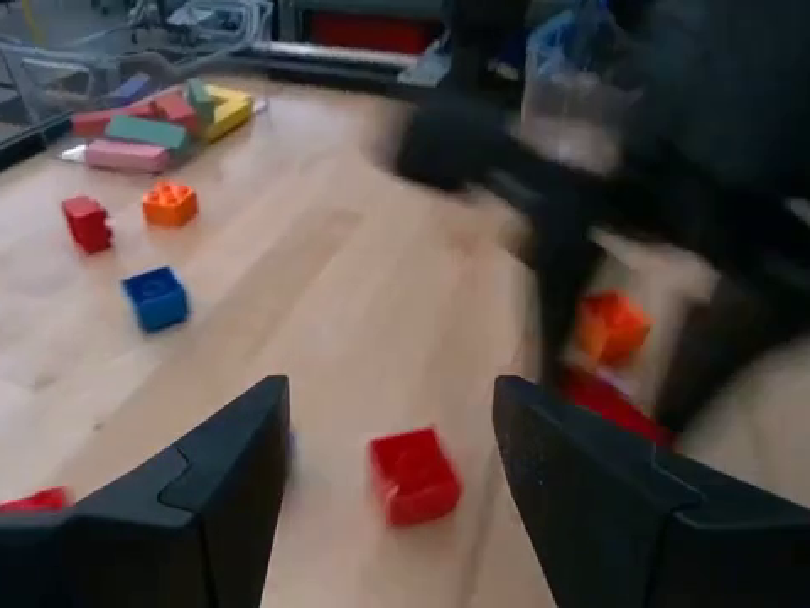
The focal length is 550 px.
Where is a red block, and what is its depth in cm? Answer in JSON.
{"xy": [417, 482], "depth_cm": 23.1}
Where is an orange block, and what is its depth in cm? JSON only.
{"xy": [169, 205], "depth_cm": 42.7}
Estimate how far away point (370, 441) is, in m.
0.25
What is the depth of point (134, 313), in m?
0.35
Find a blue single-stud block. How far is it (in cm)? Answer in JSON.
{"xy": [154, 289], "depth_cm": 34.2}
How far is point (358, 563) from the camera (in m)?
0.23
